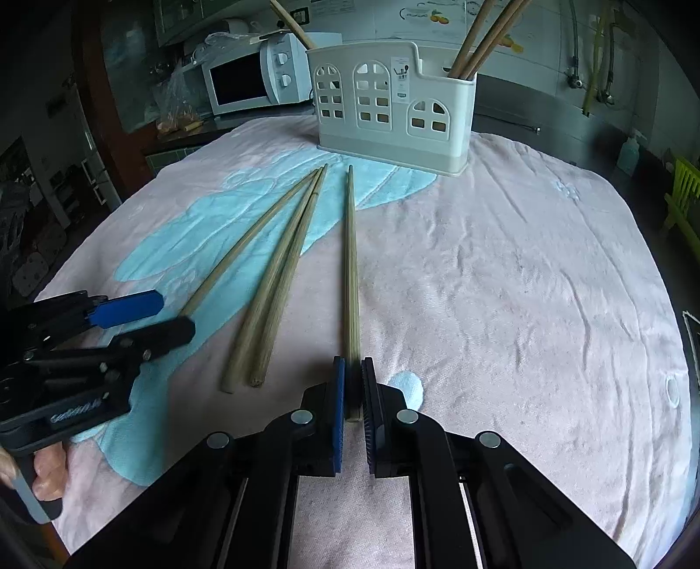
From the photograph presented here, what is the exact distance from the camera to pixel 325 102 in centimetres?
26.2

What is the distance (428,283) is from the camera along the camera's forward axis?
0.157 m

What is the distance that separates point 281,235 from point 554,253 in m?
0.220

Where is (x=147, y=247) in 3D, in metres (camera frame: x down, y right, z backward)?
(-0.052, -0.209, -0.218)

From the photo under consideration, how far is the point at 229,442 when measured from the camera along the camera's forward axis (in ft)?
0.204

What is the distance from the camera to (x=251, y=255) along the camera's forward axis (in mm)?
187

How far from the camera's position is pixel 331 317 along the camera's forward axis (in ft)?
0.491

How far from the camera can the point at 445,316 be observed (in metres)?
0.142

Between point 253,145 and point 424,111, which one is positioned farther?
point 253,145

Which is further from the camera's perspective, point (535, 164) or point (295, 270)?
point (535, 164)

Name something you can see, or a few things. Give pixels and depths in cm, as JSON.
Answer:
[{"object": "cloth", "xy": [525, 285], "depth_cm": 15.1}]

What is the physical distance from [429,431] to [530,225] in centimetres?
20.9

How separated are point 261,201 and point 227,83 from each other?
83.6cm

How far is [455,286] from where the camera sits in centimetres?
15.5

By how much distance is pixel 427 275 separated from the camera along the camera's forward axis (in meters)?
0.162

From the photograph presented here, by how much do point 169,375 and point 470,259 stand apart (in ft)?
0.681

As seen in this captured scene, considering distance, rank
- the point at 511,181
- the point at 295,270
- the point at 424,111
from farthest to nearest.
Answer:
the point at 511,181, the point at 424,111, the point at 295,270

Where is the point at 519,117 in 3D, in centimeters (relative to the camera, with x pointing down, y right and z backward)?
(-60.1, 56.5, -60.9)
